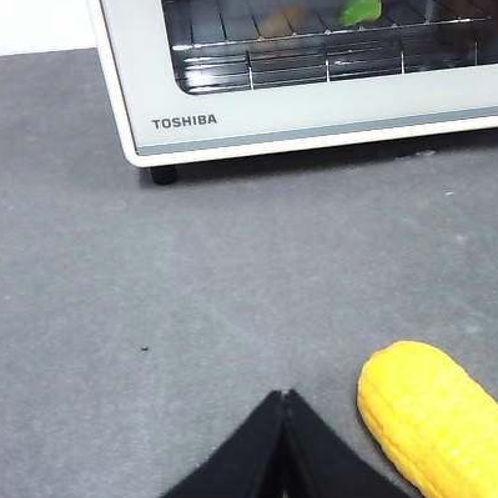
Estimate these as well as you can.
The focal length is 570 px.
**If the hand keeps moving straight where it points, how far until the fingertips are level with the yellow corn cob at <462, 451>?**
Around 5.5 centimeters forward.

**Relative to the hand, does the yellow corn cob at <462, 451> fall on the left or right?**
Right!

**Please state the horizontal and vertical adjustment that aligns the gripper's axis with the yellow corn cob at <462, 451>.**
It's 5.9 centimeters right and 4.5 centimeters down in the gripper's frame.

